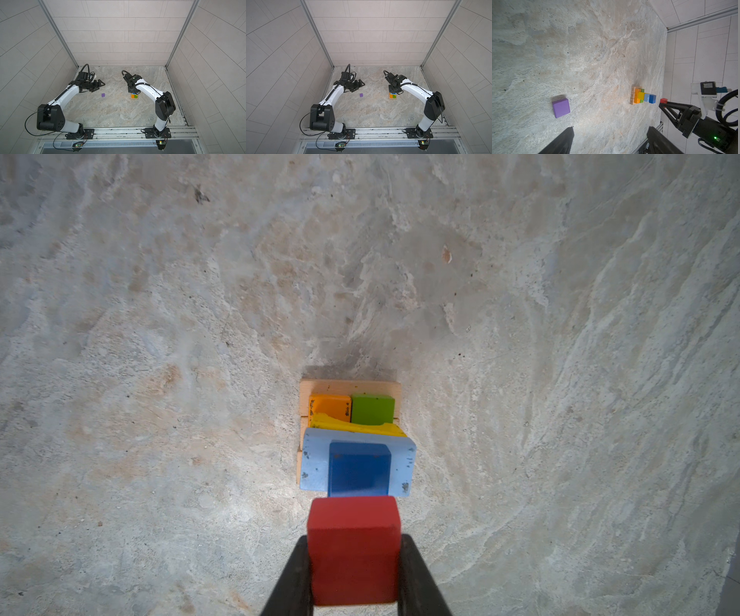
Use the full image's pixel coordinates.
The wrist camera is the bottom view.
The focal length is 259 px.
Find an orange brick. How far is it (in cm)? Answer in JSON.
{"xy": [328, 406], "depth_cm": 17.6}
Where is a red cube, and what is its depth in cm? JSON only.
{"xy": [355, 547], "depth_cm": 8.1}
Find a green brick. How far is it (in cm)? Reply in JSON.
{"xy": [372, 408], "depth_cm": 17.9}
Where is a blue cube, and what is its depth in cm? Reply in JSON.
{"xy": [359, 469], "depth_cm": 12.1}
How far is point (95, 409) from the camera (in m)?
0.187
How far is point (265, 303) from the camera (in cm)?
18.8
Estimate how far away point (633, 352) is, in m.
0.227
